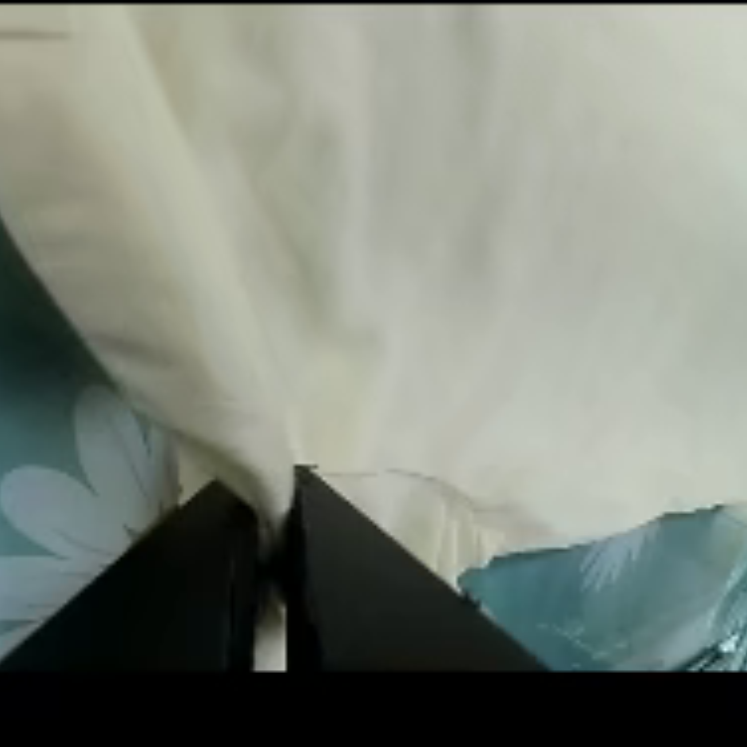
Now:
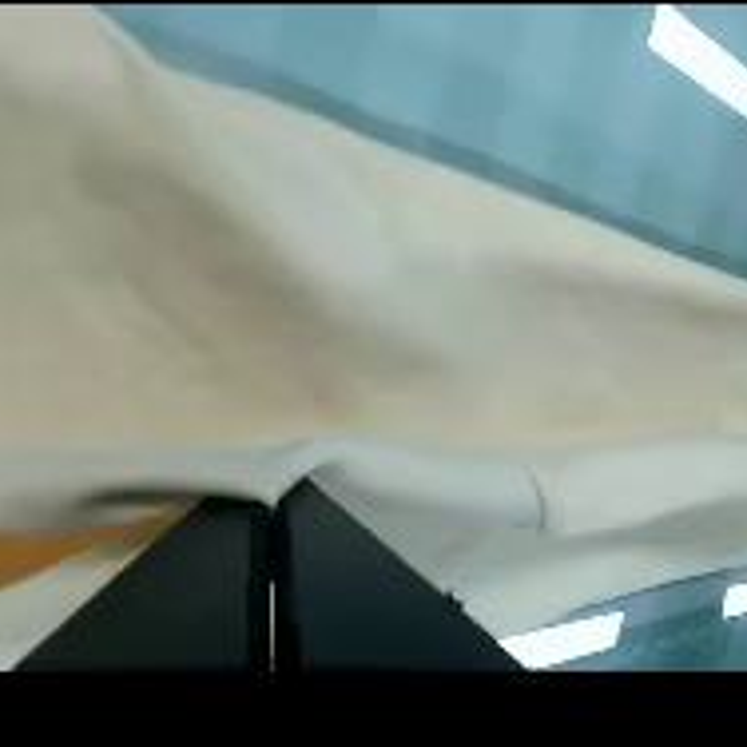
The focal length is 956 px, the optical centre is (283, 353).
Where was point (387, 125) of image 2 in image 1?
out of view
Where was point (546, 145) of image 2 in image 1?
out of view
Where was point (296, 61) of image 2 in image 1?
out of view
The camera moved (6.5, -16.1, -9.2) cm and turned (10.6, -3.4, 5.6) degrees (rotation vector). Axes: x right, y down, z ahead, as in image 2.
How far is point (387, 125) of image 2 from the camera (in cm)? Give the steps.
Match in image 1: out of view, so can't triangulate
Estimated depth ~ 31.2 cm
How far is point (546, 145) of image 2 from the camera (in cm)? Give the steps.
Match in image 1: out of view, so can't triangulate
Estimated depth ~ 37.5 cm
